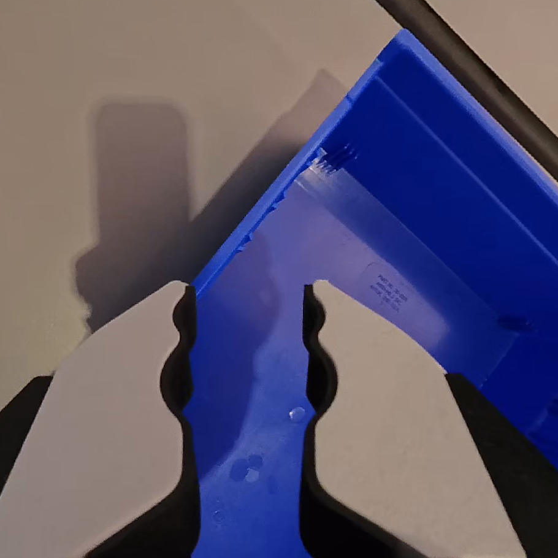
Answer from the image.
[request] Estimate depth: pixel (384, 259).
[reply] Approximately 30.5 centimeters.
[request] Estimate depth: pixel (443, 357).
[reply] Approximately 31.8 centimeters.
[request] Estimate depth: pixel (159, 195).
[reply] Approximately 27.2 centimeters.
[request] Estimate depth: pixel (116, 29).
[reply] Approximately 26.6 centimeters.
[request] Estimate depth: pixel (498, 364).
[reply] Approximately 32.8 centimeters.
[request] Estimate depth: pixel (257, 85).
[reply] Approximately 28.7 centimeters.
